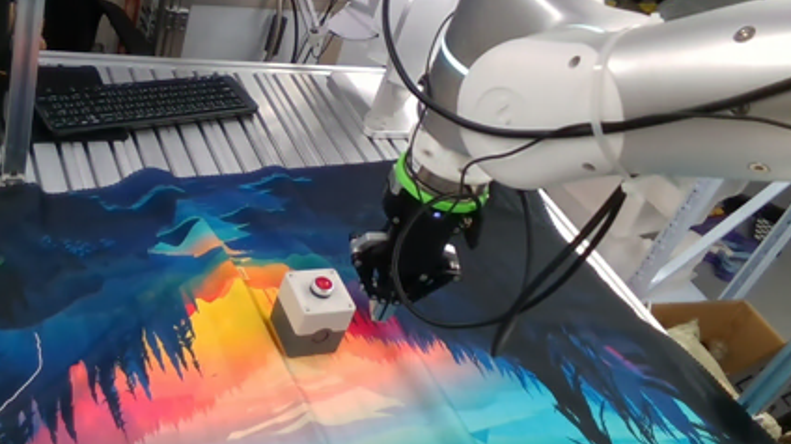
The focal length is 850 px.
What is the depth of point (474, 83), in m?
0.55
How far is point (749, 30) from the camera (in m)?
0.43
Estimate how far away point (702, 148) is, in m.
0.45
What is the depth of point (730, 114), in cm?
43.4
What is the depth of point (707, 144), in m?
0.45
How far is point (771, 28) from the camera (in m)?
0.42
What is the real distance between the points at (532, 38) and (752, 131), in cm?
15.5
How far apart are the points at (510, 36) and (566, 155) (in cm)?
16.5
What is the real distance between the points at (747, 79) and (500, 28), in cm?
25.0
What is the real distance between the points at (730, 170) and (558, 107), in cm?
10.1
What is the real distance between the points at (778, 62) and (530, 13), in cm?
22.4
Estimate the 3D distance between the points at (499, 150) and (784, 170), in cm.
16.6
